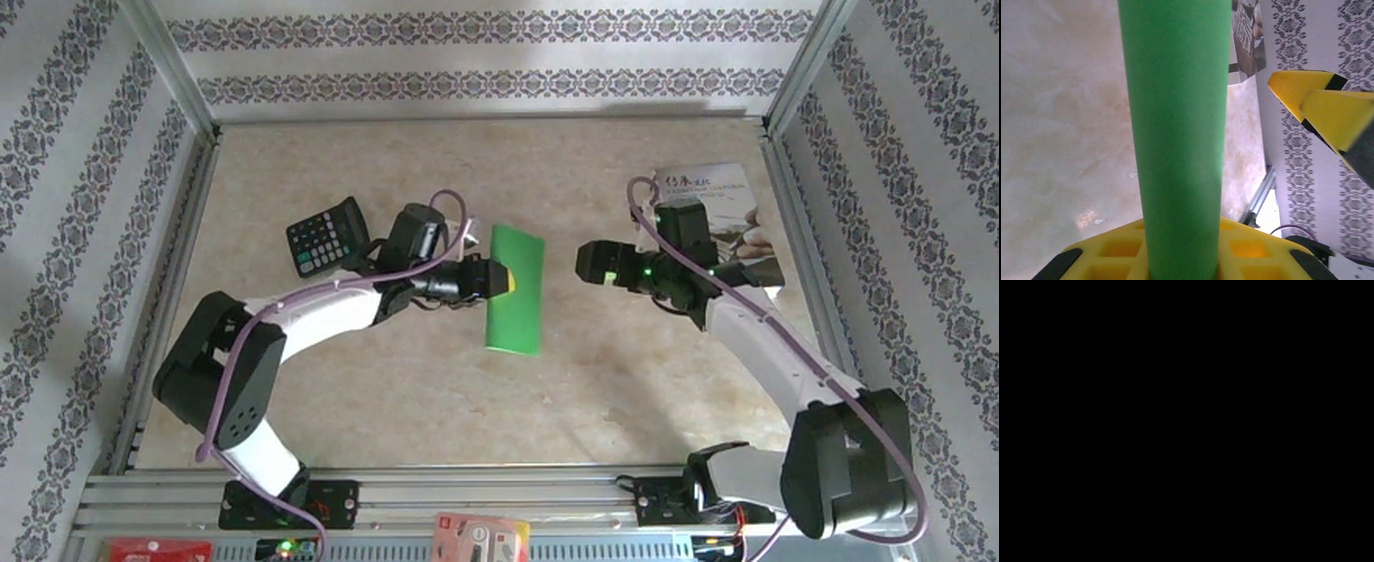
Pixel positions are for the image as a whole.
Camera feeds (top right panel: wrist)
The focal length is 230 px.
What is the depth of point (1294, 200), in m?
0.685
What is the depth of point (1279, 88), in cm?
23.8
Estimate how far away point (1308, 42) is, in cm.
53.2
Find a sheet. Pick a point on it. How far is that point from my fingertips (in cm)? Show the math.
Where the fingertips would meet: pixel (1185, 225), depth ~ 9.4 cm
Sheet: pixel (1176, 116), depth ~ 4.3 cm
Ahead = object depth - fingertip depth = 4.3 - 9.4 = -5.1 cm
Right of the fingertips ~ -0.2 cm
Down from the fingertips ~ -3.9 cm
Straight-line distance = sqrt(ahead**2 + right**2 + down**2) = sqrt((-5.1)**2 + (-0.2)**2 + (-3.9)**2) = 6.4 cm
